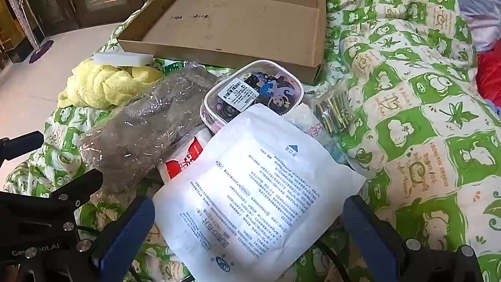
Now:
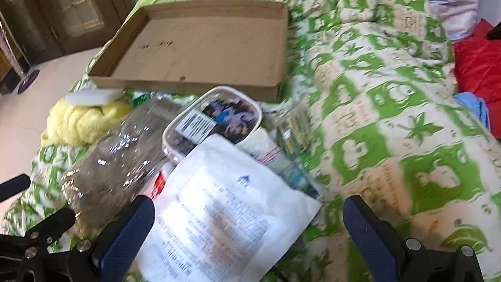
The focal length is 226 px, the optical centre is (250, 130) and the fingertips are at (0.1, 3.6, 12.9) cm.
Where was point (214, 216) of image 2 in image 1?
[261, 183]
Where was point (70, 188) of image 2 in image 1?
[90, 150]
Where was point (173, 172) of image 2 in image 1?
[212, 138]
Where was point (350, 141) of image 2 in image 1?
[395, 121]
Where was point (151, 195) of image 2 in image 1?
[184, 161]
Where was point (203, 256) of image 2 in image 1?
[244, 226]
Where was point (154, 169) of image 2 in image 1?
[188, 135]
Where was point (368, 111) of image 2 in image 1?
[410, 97]
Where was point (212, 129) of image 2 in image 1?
[255, 99]
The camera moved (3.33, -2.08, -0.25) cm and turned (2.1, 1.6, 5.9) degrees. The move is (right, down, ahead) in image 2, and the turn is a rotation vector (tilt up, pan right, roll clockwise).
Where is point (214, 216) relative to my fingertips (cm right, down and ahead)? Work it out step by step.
Match in image 1: (261, 183)
Lens distortion: small
With the camera's turn undone = (261, 183) rotated by (-2.1, -1.6, -5.9) degrees = (261, 191)
Shift in x = 261 - 214 = 47 px
Pixels from centre = 261 - 250 = 11 px
Depth = (focal length * move right - pixels from centre * move ahead) / shift = (226 * 3.33 - 11 * (-0.25)) / 47 = (752.58 - (-2.75)) / 47 = 755.33 / 47 = 16.1 cm
Right of the camera ~ -2.7 cm
Down from the camera ~ 6.5 cm
From the fingertips = (right, down, depth) - fingertips = (-2.7, 6.5, 16.1) - (0.1, 3.6, 12.9) = (-2.8, 2.9, 3.2) cm
Between the fingers? no
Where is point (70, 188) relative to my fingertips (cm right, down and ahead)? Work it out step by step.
Match in image 1: (90, 150)
Lens distortion: too large to triangulate
Depth ~ 18.9 cm
Right of the camera ~ -20.3 cm
Down from the camera ~ 6.6 cm
From the fingertips = (right, down, depth) - fingertips = (-20.3, 6.6, 18.9) - (0.1, 3.6, 12.9) = (-20.4, 3.0, 6.0) cm
Between the fingers? no
